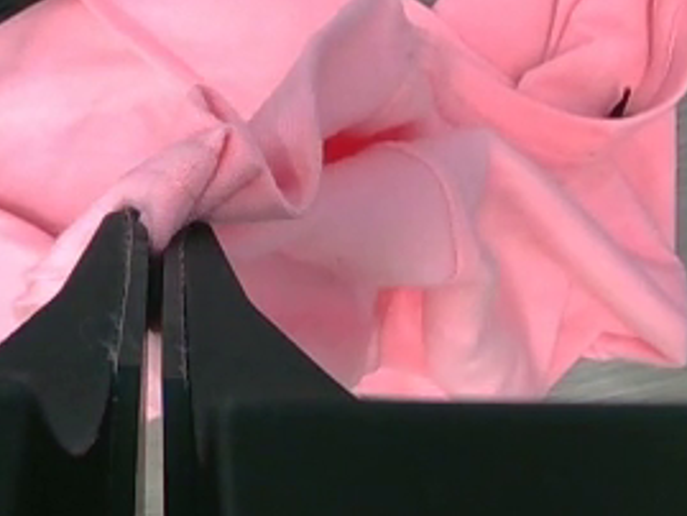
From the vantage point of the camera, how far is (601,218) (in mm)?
339

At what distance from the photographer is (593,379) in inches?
15.37

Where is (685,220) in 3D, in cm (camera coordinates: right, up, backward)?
(11.9, 1.5, -37.8)

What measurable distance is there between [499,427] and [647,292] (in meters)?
0.307

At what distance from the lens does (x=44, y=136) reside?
1.420 ft

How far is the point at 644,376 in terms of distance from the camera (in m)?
0.387

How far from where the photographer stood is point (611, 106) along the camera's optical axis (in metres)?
0.361

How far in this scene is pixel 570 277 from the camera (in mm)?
326

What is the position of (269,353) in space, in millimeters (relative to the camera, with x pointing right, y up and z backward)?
(-7, -8, -93)

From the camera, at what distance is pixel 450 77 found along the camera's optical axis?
12.98 inches

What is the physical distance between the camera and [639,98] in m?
0.357

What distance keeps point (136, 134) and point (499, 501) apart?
1.321ft

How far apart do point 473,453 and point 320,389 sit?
5.2 cm

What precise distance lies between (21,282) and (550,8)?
246 mm

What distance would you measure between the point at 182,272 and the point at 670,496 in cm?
8.5

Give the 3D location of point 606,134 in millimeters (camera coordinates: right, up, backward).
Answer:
(83, 41, -336)

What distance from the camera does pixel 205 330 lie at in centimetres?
9.7

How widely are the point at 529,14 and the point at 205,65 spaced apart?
0.431 feet
